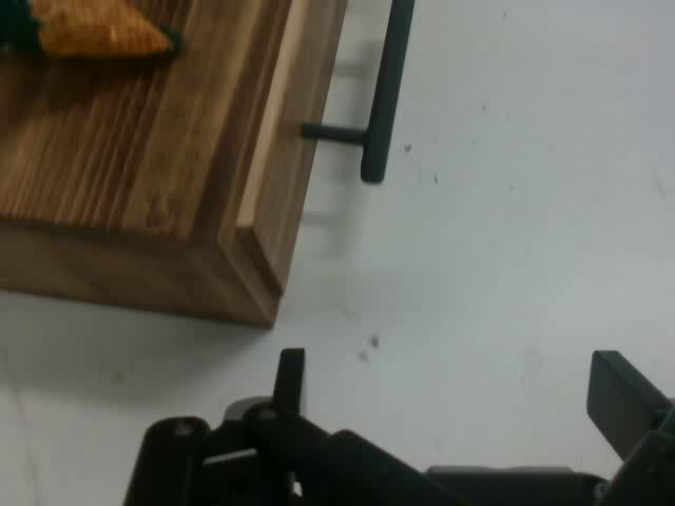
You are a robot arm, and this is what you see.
By what amount is the surface at (616,99) deeper than the surface at (533,344)?
Answer: 6.4 cm
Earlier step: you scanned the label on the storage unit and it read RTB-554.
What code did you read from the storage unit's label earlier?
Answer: The label you scanned earlier read RTB-554.
How far back from the lens is the handle located at (386,91)?
Answer: 40.0 cm
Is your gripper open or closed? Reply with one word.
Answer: Open
Seen from the camera, which is farther off, the surface at (101,307) or the surface at (242,265)?
Answer: the surface at (101,307)
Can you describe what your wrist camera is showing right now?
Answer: Your black gripper is over a scuffed white surface, near a brown wooden box with a dark bar handle and an orange and green item on top.
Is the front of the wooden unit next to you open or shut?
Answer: It looks shut
